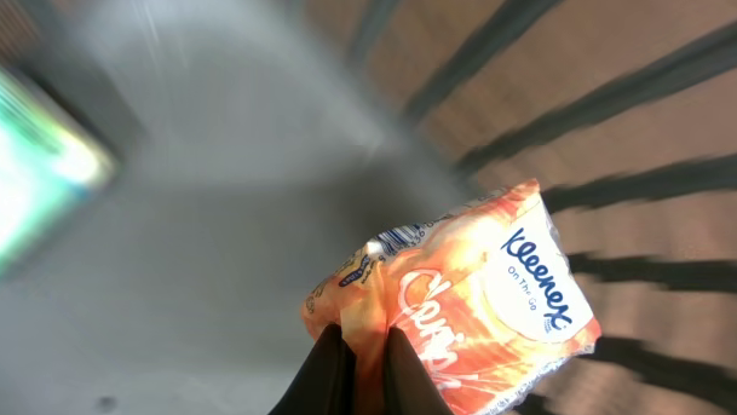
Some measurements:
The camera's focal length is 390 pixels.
point (29, 189) range from camera	0.15 m
straight-line distance point (345, 387) to point (166, 183)	0.14 m
which nearer point (413, 393) or point (166, 183)	Point (413, 393)
